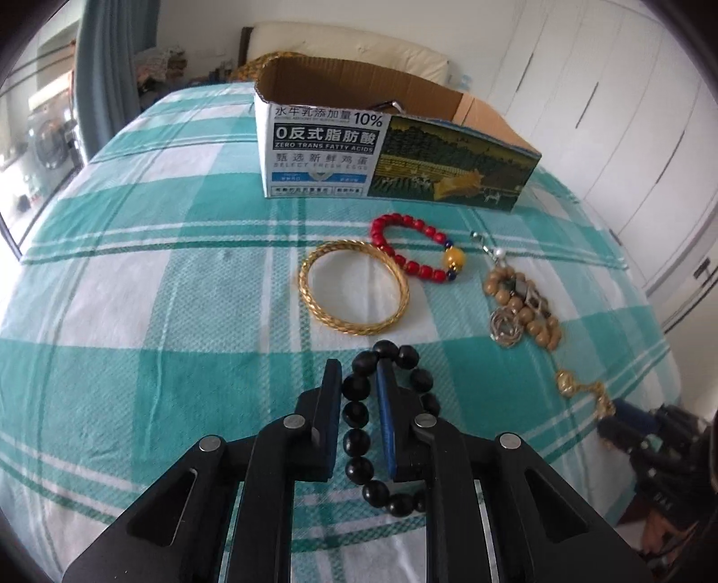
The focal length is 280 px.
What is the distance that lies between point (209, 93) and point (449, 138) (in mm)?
516

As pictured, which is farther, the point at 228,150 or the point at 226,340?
the point at 228,150

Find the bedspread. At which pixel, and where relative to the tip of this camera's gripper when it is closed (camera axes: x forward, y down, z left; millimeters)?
(134,314), offset (-8, -25, 129)

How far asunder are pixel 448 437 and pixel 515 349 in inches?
5.08

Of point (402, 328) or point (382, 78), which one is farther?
point (382, 78)

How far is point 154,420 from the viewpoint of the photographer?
3.75 inches

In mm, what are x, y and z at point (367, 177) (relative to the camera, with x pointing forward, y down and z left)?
(211, -97, -9)

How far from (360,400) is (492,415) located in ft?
0.261

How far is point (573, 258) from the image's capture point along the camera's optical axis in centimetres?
27.0

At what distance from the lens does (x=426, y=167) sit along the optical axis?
21.2 cm

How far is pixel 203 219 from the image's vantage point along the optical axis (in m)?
0.177

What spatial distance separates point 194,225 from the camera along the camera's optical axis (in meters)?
0.171

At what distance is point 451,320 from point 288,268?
0.107m

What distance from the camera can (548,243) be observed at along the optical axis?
0.881 feet

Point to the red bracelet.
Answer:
(413,255)

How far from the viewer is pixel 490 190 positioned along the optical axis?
0.248 metres

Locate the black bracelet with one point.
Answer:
(359, 443)

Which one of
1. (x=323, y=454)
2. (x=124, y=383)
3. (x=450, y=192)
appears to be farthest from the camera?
(x=450, y=192)

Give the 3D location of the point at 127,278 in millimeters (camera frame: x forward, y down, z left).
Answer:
(134, -12, 148)

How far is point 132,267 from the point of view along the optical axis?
0.139 meters
